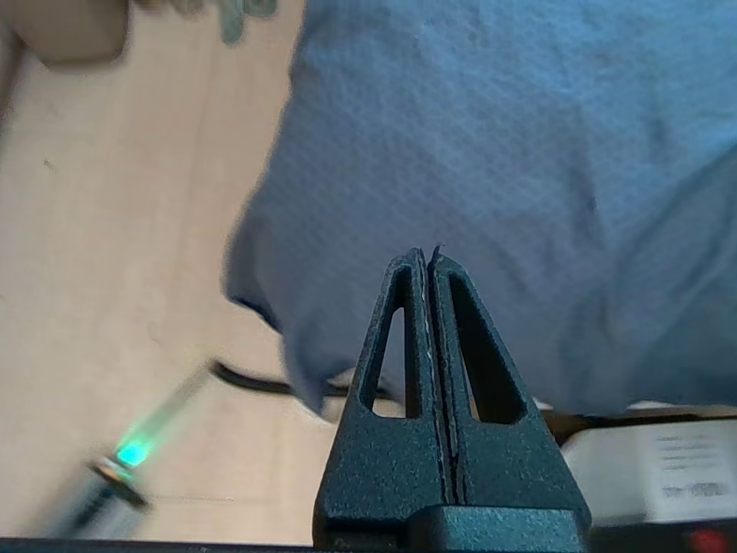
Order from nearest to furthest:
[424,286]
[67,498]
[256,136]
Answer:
[424,286], [67,498], [256,136]

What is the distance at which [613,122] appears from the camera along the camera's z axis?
0.900 ft

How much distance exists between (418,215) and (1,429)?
2.969ft

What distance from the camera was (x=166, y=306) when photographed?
925 millimetres

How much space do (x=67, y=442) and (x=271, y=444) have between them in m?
0.340

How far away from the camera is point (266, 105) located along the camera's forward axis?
42.65 inches

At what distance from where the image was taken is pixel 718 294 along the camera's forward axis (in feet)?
0.916

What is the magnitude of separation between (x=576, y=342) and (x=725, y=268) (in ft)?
0.300

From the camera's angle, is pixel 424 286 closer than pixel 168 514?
Yes

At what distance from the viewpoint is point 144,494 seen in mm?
802

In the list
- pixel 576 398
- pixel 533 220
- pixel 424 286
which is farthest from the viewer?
pixel 576 398

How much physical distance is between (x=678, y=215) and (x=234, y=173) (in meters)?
0.886

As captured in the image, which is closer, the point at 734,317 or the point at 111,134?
the point at 734,317

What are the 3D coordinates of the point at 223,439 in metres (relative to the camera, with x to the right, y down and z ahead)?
(-0.241, 0.271, 0.833)

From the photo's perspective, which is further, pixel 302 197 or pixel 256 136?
pixel 256 136

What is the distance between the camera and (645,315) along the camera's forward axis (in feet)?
0.955

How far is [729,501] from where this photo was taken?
499 millimetres

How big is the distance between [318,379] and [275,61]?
0.946 metres

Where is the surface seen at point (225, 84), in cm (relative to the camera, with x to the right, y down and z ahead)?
(-32.2, -43.4, 113.6)

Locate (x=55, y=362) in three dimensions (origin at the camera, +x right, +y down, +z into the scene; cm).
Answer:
(-55.9, 15.3, 90.0)

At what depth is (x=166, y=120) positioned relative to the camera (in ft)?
3.627

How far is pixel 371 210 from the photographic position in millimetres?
288

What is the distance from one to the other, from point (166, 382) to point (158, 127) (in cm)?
56.7
